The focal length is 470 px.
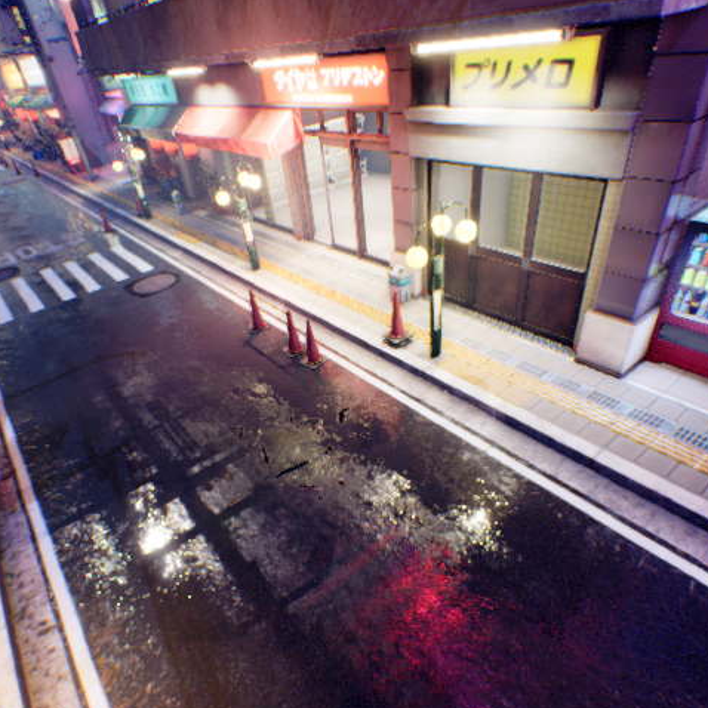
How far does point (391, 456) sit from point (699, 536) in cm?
343

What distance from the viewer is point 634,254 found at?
627cm

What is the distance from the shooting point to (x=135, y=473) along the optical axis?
258 inches

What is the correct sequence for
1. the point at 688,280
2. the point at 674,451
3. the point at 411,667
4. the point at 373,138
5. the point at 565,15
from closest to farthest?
the point at 411,667 < the point at 565,15 < the point at 674,451 < the point at 688,280 < the point at 373,138

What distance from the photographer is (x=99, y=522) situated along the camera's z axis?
5.83m

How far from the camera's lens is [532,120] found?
650 centimetres

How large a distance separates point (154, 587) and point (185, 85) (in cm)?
1365

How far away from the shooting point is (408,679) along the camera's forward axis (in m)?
4.05

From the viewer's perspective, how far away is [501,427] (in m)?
6.68

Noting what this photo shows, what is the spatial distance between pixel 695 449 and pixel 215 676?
5904mm

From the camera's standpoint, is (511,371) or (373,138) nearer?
(511,371)

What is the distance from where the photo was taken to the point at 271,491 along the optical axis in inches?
238

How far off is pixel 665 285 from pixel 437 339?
3275mm

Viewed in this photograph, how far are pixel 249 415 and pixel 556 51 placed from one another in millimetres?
6204

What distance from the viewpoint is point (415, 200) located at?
28.9 feet

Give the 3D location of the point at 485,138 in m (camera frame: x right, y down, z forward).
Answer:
(1.83, -3.02, 7.19)

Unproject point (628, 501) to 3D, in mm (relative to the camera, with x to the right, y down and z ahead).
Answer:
(3118, 1705, 5473)

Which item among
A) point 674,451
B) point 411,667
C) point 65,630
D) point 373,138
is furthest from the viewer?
point 373,138

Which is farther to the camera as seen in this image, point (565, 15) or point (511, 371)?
point (511, 371)

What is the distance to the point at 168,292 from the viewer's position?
1188cm

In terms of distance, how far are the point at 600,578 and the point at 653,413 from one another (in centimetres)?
261

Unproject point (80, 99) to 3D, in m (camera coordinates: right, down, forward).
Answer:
(-14.60, -13.38, 25.71)

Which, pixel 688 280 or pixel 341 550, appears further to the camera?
pixel 688 280
